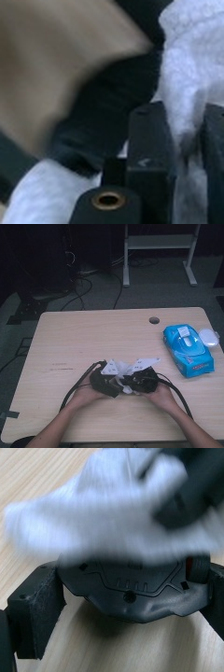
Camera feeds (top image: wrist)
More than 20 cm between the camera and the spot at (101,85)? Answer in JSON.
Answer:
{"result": false}
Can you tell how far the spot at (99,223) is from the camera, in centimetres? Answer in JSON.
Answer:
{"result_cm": 6.3}
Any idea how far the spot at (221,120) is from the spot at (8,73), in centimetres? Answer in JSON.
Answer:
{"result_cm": 12.2}
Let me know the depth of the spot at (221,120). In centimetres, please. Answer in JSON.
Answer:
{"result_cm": 9.0}
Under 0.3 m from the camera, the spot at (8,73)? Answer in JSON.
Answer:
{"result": true}
